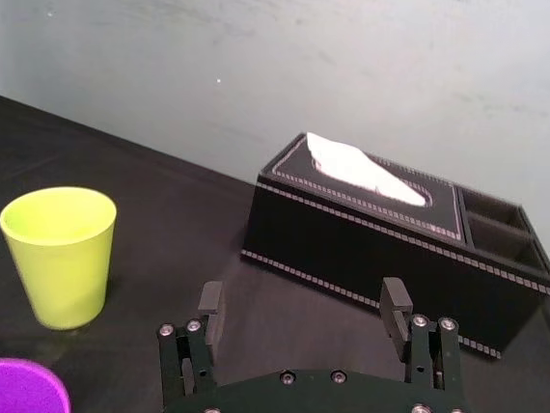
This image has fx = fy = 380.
Q1. In terms of depth, which comes first from the camera: the yellow-green cup near column 59, row 256 or the spot at pixel column 189, row 99?
(A) the spot at pixel column 189, row 99
(B) the yellow-green cup near column 59, row 256
A1. B

Q2. Guess how far the spot at pixel column 424, row 37 is from the lens.
(A) 36 centimeters
(B) 58 centimeters
(C) 15 centimeters
(D) 23 centimeters
A2. B

Q3. What's the depth to the spot at pixel column 355, row 232?
(A) 30 centimeters
(B) 19 centimeters
A3. A

